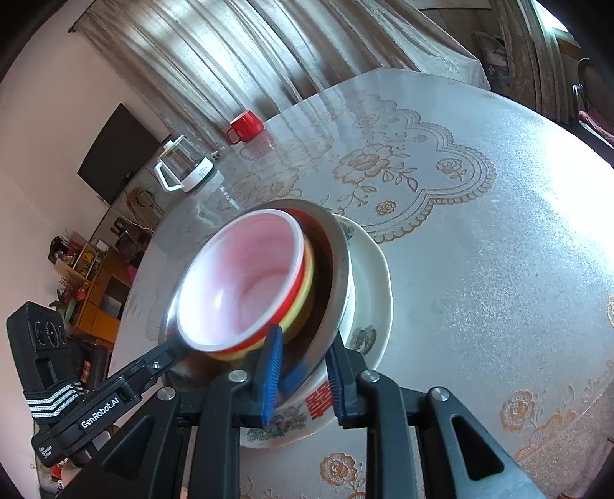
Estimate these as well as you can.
Q1. Camera-to-stacked floral ceramic plates near (374, 292) range?
A1. roughly 13.7 centimeters

Q2. What depth would a depth sensor at the camera report for the spot at pixel (416, 221)?
A2. roughly 19.5 centimeters

Q3. Tell me the distance from the camera to the spot at pixel (334, 180).
A3. roughly 29.6 centimeters

Q4. I want to know how far the spot at pixel (330, 439) is from the camera.
A4. roughly 13.2 centimeters

Q5. Which is closer: the spot at pixel (307, 308), the spot at pixel (139, 214)?
A5. the spot at pixel (307, 308)

